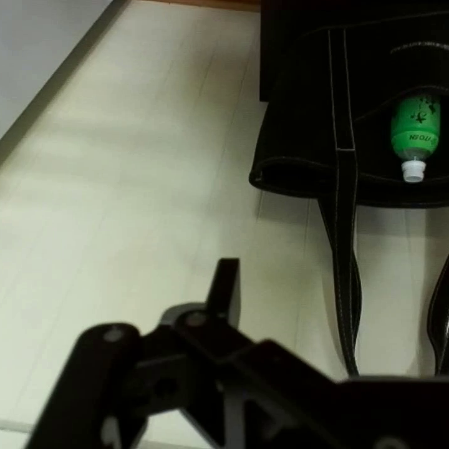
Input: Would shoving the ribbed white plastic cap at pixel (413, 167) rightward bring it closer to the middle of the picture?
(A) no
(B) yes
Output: A
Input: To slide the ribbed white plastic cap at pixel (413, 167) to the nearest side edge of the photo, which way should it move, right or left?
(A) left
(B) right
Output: B
